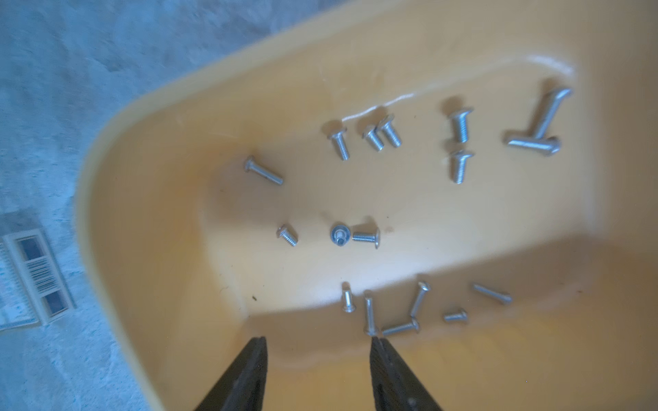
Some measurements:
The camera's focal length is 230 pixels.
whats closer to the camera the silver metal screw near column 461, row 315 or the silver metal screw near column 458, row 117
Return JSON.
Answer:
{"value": "silver metal screw near column 458, row 117"}
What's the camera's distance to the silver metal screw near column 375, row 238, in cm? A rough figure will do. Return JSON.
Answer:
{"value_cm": 13}
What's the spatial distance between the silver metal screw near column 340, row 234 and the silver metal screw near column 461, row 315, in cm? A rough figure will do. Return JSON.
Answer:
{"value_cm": 9}
